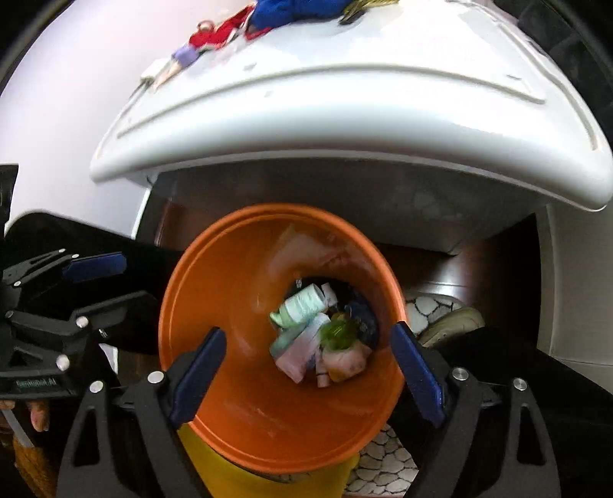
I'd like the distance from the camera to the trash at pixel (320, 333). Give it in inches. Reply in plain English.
In camera coordinates, the trash at pixel (320, 333) has a depth of 13.6 in.
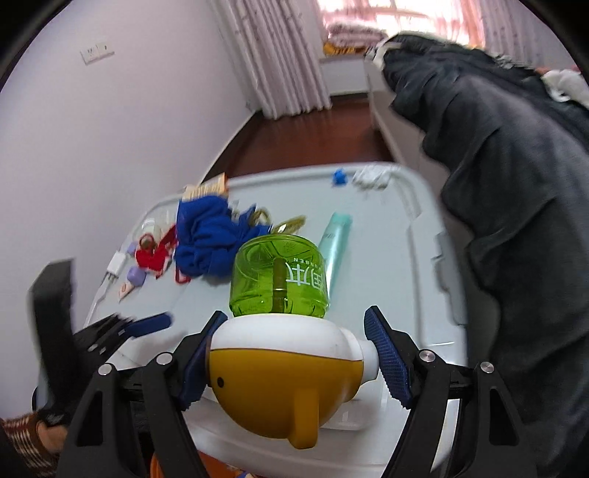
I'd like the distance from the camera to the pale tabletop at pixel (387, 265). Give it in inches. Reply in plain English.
In camera coordinates, the pale tabletop at pixel (387, 265) has a depth of 9.7 in.
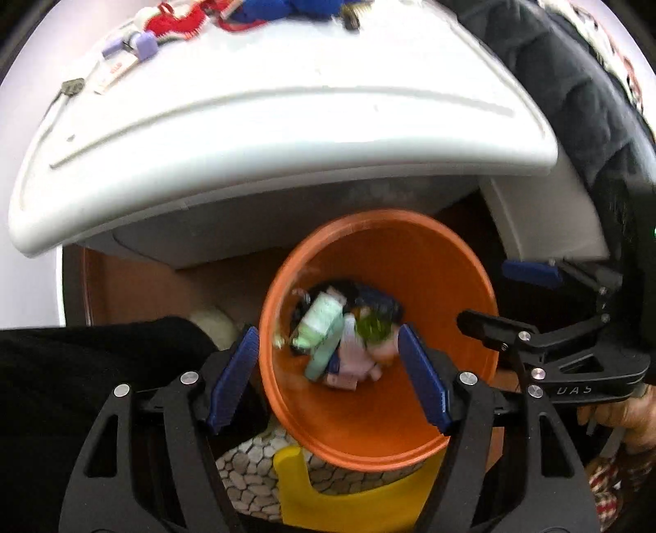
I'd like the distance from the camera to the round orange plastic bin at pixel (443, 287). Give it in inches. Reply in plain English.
In camera coordinates, the round orange plastic bin at pixel (443, 287) has a depth of 11.2 in.
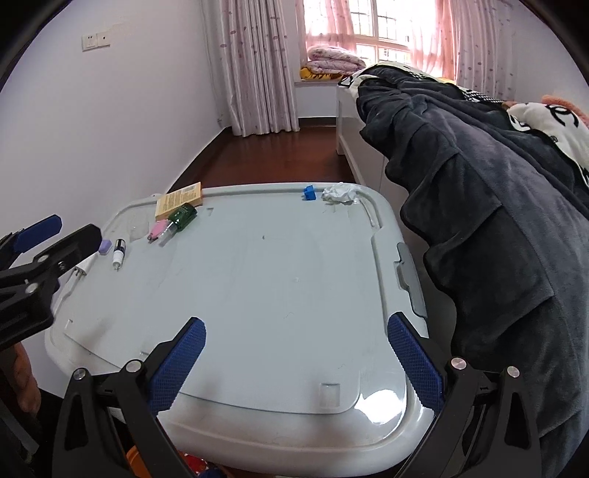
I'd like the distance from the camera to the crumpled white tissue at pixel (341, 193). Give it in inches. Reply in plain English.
In camera coordinates, the crumpled white tissue at pixel (341, 193) has a depth of 14.5 in.
